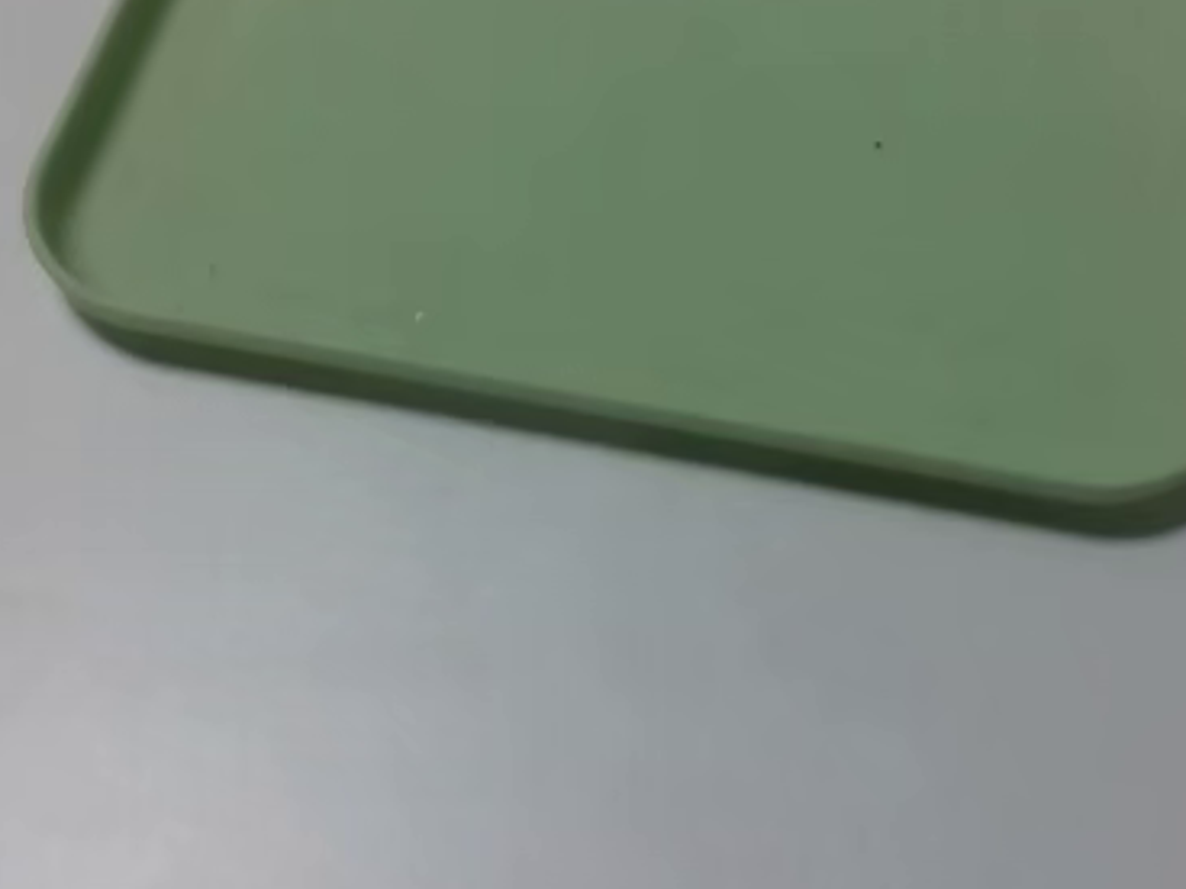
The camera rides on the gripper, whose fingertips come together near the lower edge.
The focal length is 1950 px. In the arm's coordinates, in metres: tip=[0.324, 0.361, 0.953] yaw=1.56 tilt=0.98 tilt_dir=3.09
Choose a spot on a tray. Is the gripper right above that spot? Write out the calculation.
Tray: at (688, 20)
Going straight down, the gripper lands: below the picture
Gap right in the picture ≈ 0.004 m
Gap up in the picture ≈ 0.268 m
Picture right, in the arm's axes = (cos(yaw), sin(yaw)) = (cos(1.56), sin(1.56)) = (0.011, 1.000)
Picture up, in the arm's axes = (-sin(yaw), cos(yaw)) = (-1.000, 0.011)
Move = gap right × picture right + gap up × picture up = 0.004 × (0.011, 1.000) + 0.268 × (-1.000, 0.011) = (-0.268, 0.007) m
New position = tip + move = (0.324, 0.361) + (-0.268, 0.007) = (0.056, 0.368) m
Distance to move = √((-0.268)² + 0.007²) = 0.268 m
Lined up (within 0.02 m)? 0.268 ≥ 0.02, so no
